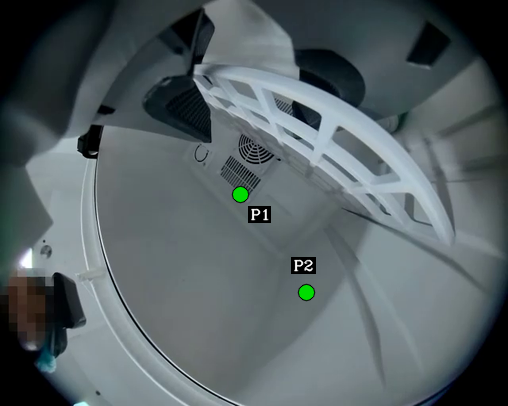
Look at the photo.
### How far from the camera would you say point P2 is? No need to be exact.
roughly 0.08 m

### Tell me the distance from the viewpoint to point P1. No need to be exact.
roughly 0.23 m

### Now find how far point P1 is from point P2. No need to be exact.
roughly 0.19 m

